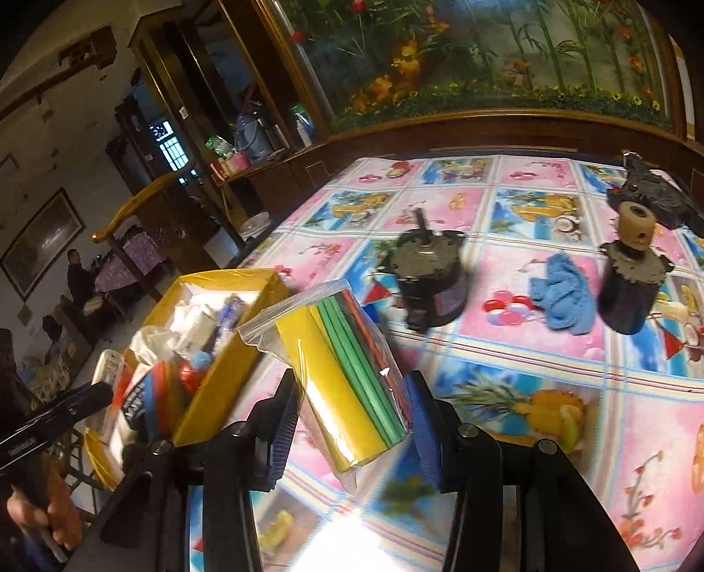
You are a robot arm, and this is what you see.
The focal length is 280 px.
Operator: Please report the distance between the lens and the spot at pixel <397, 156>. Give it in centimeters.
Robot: 61.9 cm
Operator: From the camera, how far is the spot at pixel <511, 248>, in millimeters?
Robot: 259 mm
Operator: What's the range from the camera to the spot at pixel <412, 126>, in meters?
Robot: 1.084 m
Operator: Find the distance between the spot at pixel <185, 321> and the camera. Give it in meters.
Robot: 0.327 m
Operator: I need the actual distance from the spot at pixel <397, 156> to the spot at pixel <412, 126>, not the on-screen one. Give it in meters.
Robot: 0.639 m
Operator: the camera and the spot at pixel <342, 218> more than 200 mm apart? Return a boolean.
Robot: True
